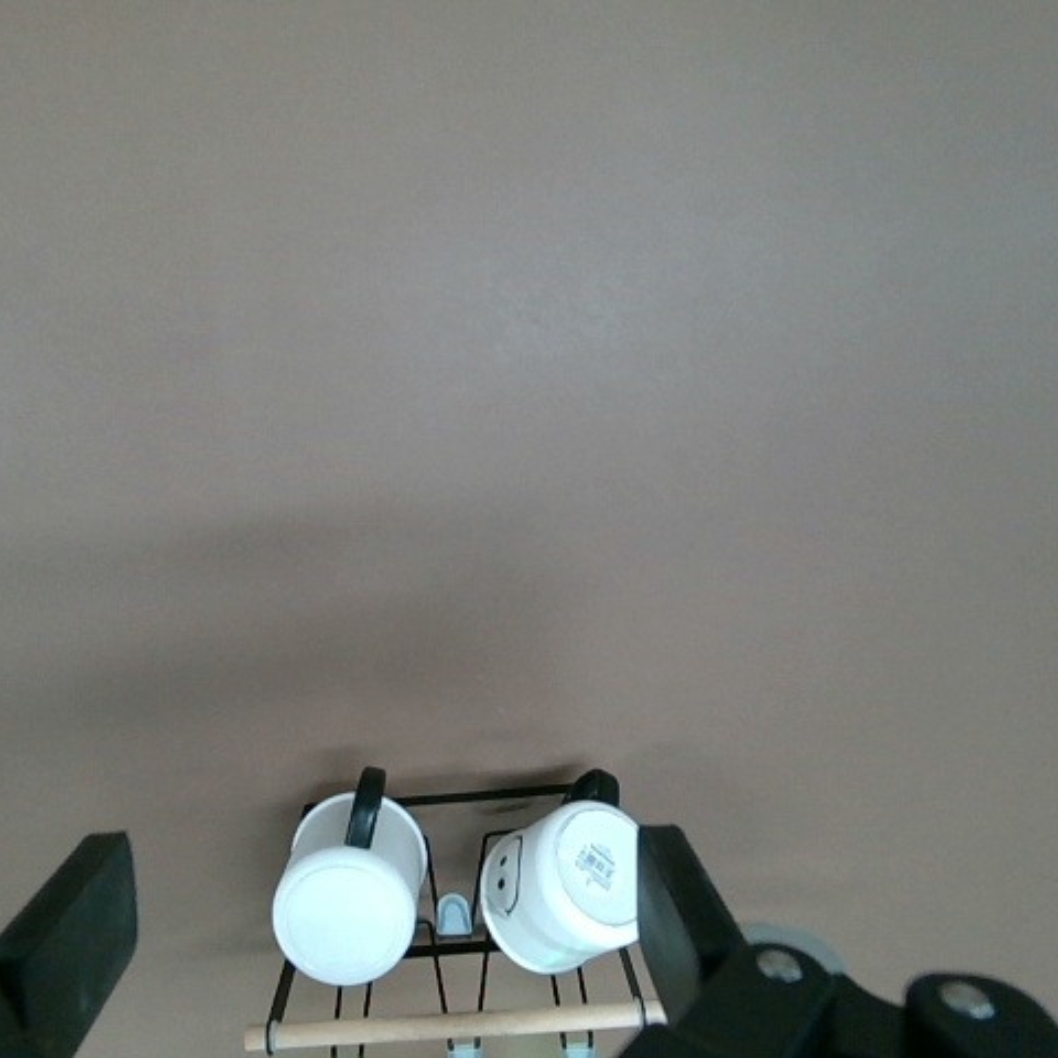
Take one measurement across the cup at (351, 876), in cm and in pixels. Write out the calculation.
True size ≈ 7.7 cm
Opposite edges: (292, 857), (418, 897)
Size in pixels = sqrt((418 - 292)^2 + (897 - 857)^2) = 132 px
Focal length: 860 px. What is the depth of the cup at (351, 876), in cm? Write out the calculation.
Distance from the camera = focal length * true size / size in pixels = 860 * 7.7 / 132 = 50.2 cm
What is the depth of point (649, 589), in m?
0.624
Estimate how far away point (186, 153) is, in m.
0.580
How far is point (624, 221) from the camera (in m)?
0.585
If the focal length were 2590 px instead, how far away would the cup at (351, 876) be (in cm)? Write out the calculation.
Distance from the camera = focal length * true size / size in pixels = 2590 * 7.7 / 132 = 151.1 cm
